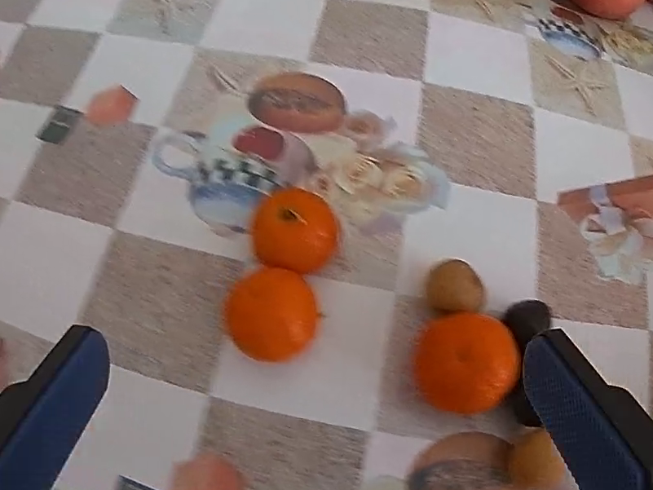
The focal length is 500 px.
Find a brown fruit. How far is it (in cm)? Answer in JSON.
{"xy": [455, 287], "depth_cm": 19.6}
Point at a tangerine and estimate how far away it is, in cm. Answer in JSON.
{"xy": [468, 357], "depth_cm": 17.0}
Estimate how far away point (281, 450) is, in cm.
18.0
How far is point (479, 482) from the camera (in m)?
0.172
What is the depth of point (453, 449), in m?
0.180
